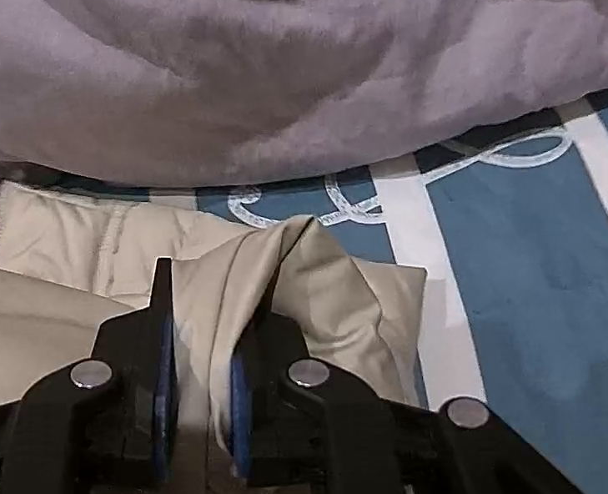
depth at the spot at pixel x=560, y=66 (centimeters): 25.1
the spot at pixel x=223, y=298 depth (centimeters): 10.9
the spot at pixel x=100, y=482–the spot at pixel x=515, y=349 distance (centimeters): 22.3
